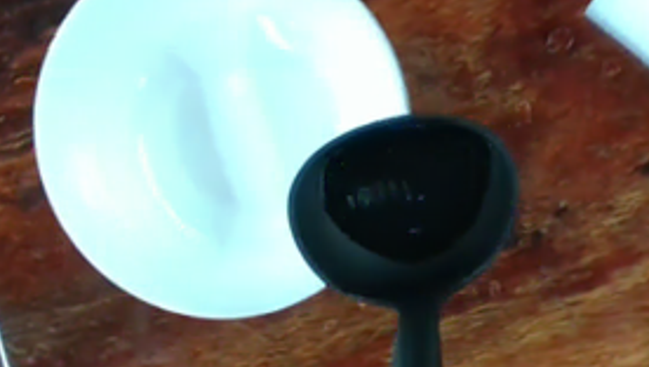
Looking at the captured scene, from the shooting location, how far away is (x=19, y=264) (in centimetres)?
63.0

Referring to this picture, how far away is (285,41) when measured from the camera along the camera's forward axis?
1.908 ft

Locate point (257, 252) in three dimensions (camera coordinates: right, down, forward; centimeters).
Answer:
(-3.6, 3.8, 58.3)

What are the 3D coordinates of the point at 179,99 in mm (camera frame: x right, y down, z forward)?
(-79, -46, 595)

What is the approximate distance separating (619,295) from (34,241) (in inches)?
13.13

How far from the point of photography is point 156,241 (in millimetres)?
565

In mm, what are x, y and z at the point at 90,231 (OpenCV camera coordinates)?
(-116, 24, 542)

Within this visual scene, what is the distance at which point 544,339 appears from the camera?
580mm

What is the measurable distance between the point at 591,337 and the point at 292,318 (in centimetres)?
16.8

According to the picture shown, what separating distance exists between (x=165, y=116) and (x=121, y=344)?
0.14 meters

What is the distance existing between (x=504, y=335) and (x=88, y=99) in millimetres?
254

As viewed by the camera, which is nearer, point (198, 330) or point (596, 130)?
point (596, 130)

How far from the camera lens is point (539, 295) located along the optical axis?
57.9 centimetres

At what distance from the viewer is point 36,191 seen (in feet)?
2.05

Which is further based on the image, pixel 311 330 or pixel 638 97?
pixel 311 330

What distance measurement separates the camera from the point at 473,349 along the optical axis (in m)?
0.59

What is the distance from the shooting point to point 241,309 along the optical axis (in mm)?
527

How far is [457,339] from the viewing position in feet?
1.93

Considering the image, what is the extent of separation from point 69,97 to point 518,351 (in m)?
0.27

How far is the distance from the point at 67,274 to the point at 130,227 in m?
0.08
